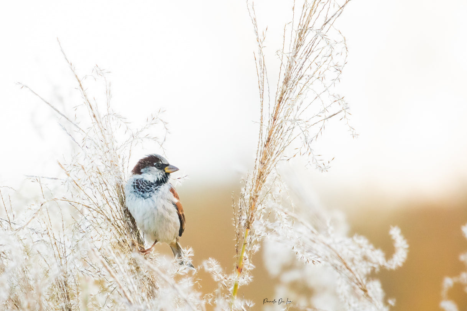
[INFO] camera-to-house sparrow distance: 54 centimetres
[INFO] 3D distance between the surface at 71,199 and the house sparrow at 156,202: 14 centimetres
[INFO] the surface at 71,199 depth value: 40 centimetres
